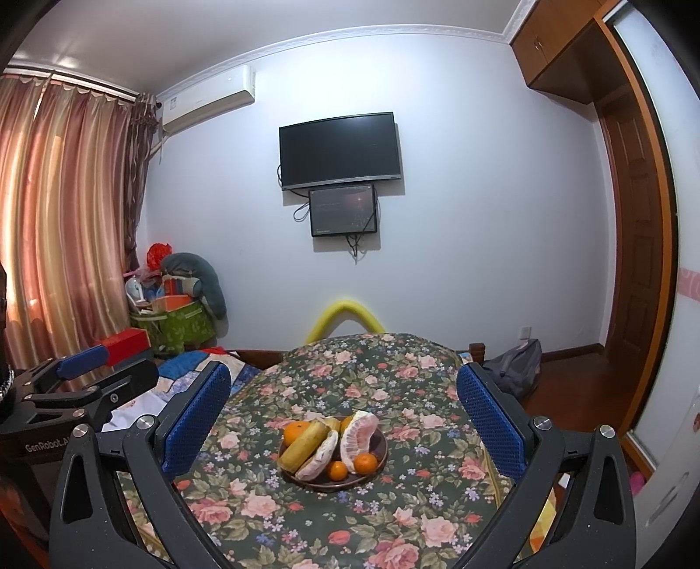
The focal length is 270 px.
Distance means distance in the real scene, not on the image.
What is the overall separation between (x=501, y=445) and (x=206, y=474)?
1.538ft

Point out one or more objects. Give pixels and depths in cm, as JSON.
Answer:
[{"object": "grey bag", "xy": [516, 367], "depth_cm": 126.6}, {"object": "floral-covered table", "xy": [393, 363], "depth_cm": 77.4}, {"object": "banana", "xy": [305, 444], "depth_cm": 38.4}, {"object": "dark round plate", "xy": [379, 443], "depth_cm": 43.4}]

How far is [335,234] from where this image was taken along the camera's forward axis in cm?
157.4

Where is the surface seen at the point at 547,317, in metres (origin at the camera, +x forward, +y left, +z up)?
(1.524, -1.476, -0.197)

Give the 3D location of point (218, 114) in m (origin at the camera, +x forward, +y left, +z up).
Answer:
(1.595, 0.942, 1.351)

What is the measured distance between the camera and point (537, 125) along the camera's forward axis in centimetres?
124.7

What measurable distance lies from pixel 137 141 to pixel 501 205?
2814 millimetres

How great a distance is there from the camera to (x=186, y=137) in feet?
5.49

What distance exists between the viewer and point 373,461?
1.174 feet

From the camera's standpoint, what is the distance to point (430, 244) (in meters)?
1.56

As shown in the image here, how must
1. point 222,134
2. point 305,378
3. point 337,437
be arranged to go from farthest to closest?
1. point 222,134
2. point 305,378
3. point 337,437

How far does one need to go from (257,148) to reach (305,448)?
1809mm

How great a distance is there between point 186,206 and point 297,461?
2.02 m

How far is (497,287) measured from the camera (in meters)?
1.54

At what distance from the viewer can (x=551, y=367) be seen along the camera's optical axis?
151.3cm

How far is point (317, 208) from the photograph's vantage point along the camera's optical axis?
1551 millimetres

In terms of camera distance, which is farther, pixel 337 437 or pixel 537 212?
pixel 537 212

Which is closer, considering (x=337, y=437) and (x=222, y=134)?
(x=337, y=437)
